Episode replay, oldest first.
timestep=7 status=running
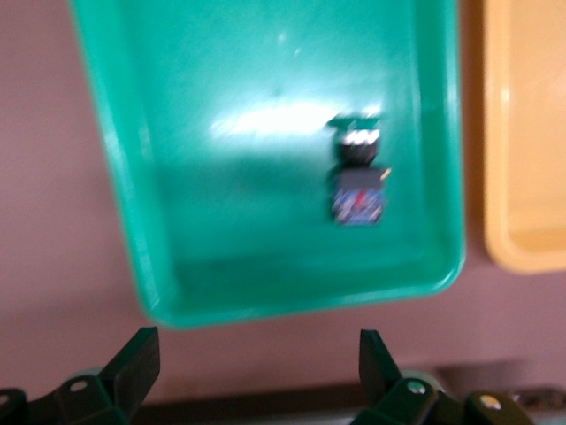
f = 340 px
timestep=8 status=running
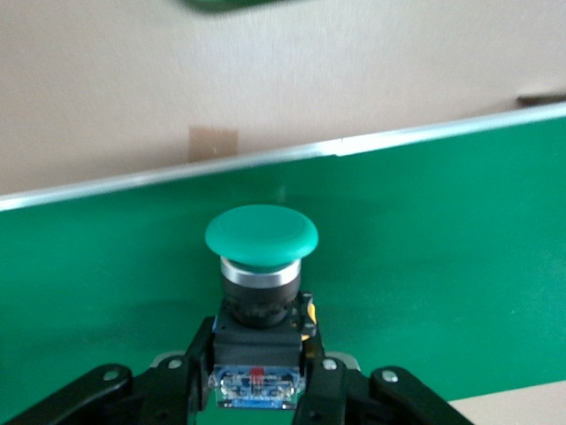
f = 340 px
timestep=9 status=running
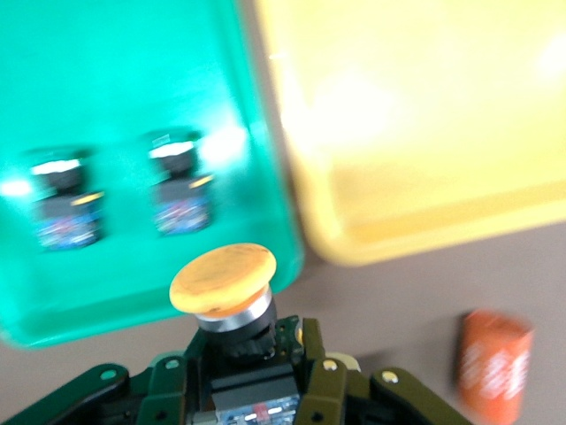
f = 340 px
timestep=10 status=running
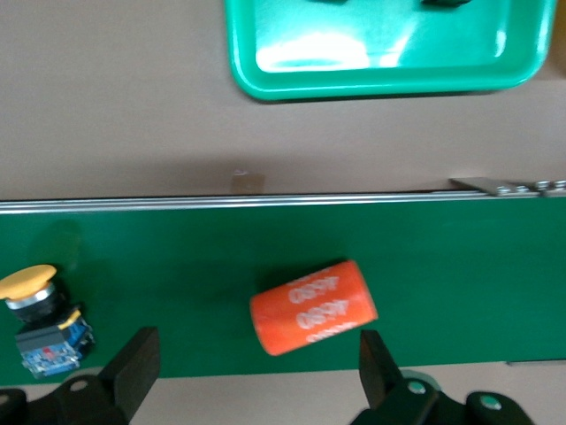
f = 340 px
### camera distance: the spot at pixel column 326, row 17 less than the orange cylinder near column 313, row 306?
no

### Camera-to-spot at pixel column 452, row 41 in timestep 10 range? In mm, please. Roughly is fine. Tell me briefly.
That's 288 mm.

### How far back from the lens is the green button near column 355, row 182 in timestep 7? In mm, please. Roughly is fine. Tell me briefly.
Its depth is about 244 mm.

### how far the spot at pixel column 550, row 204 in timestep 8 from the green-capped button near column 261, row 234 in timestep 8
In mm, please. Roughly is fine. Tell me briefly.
It comes to 137 mm.

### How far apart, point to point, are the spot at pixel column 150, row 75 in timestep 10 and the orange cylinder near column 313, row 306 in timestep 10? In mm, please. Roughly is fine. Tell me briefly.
Around 228 mm.

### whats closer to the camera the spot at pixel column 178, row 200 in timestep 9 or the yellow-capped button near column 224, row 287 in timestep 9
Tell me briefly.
It's the yellow-capped button near column 224, row 287 in timestep 9.

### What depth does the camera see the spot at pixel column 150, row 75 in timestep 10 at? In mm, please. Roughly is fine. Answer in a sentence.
The camera is 284 mm from the spot at pixel column 150, row 75 in timestep 10.

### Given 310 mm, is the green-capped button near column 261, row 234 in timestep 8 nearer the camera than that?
yes

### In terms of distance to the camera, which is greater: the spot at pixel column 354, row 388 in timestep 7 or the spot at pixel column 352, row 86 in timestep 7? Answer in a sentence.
The spot at pixel column 354, row 388 in timestep 7 lies farther out.

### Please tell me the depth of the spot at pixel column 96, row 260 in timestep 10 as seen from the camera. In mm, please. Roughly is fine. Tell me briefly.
Its depth is about 254 mm.

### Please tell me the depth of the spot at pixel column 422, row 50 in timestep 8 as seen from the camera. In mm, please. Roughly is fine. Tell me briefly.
I'd estimate 198 mm.

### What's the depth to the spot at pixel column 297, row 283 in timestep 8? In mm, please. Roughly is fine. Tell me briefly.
Somewhere near 129 mm.

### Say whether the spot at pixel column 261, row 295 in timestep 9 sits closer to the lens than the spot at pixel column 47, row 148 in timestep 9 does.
yes

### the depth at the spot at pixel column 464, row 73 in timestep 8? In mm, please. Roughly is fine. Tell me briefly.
204 mm from the camera.

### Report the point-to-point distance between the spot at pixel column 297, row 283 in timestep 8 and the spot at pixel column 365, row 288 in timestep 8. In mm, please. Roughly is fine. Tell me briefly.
Around 50 mm.

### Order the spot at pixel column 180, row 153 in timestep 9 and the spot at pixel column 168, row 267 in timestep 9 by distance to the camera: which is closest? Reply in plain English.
The spot at pixel column 180, row 153 in timestep 9, it seems.

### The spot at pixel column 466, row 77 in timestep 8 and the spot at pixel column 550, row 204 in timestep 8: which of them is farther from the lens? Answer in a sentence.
The spot at pixel column 466, row 77 in timestep 8 lies farther out.

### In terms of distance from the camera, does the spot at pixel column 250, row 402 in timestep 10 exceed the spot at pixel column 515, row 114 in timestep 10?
yes

